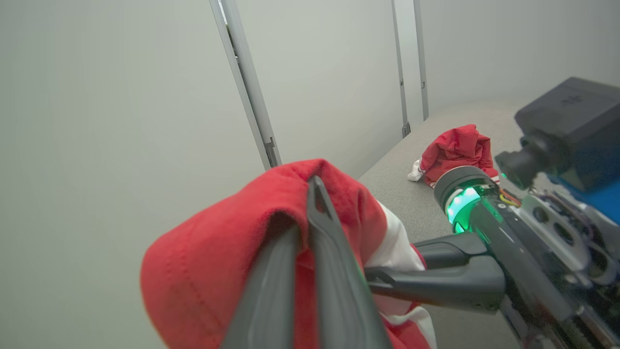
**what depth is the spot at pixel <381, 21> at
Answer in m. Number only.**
1.266

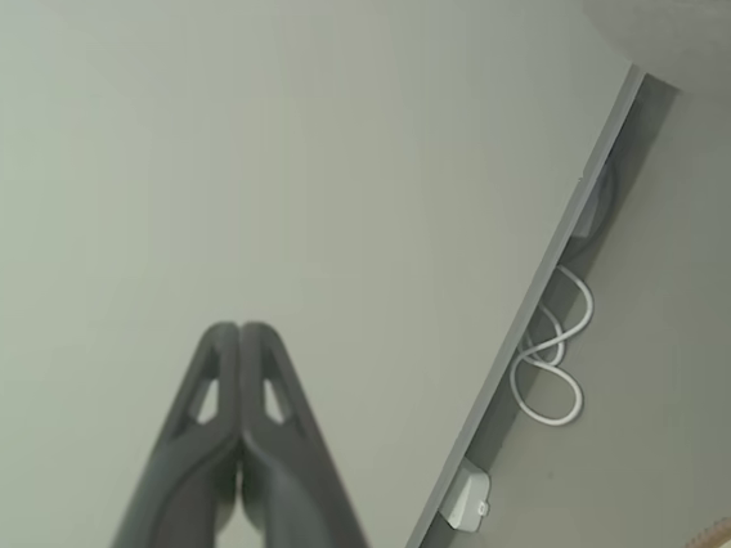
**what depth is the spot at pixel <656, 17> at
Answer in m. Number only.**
0.336

